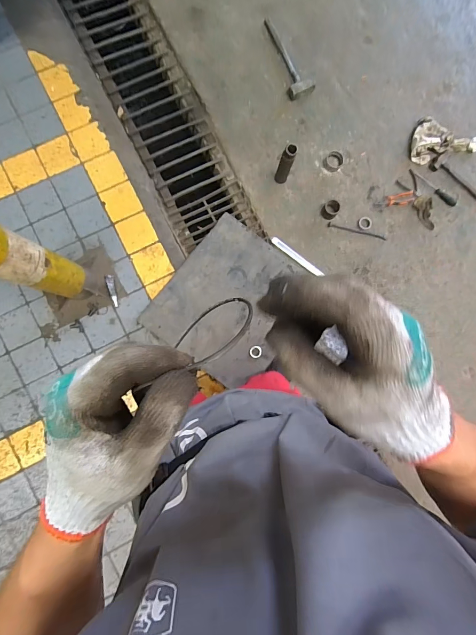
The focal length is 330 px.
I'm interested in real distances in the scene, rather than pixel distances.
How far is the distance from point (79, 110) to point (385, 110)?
134.3cm

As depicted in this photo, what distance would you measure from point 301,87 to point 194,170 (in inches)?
23.13

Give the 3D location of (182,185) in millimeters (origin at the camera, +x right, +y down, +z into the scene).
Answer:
(-256, -610, 1518)

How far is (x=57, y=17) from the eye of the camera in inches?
53.66

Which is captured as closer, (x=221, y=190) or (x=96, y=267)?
(x=96, y=267)

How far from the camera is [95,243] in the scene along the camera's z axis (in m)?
1.393

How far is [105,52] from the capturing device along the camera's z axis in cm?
148.5

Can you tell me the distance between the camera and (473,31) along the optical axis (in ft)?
4.805

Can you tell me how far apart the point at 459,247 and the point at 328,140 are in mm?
763

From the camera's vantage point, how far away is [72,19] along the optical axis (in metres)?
1.425

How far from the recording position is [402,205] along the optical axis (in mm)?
1483

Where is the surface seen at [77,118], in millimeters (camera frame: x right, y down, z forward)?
(-677, -836, 1378)

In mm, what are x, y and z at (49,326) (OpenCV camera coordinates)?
(-798, 39, 1384)

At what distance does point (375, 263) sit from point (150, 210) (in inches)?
40.20

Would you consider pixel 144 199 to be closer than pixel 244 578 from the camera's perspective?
No

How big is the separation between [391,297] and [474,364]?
0.446 m

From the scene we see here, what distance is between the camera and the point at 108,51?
1.489m

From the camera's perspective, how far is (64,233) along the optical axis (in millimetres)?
1382

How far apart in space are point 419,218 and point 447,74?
2.122 ft

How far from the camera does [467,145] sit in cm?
147.0

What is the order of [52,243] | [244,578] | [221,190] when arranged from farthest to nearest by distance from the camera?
[221,190] → [52,243] → [244,578]

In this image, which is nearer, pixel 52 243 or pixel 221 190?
pixel 52 243

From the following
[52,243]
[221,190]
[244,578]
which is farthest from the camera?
[221,190]
